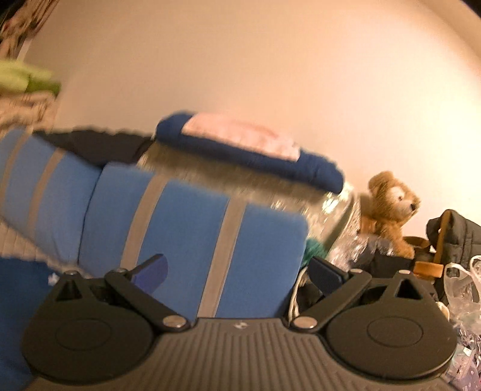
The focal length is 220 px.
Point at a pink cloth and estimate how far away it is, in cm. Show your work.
Location: (240, 132)
Edge pixels: (188, 120), (299, 149)
Size in the image = √((299 − 188)² + (149 − 120)²) = 115 px
Actual size ≈ 32.4 cm
Distance from the camera = focal length × actual size ÷ size in the image = 220 × 32.4 ÷ 115 = 62.0 cm
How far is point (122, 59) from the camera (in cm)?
74.4
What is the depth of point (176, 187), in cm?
53.8
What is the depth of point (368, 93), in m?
0.72
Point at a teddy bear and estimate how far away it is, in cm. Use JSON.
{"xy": [387, 204], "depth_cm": 64.4}
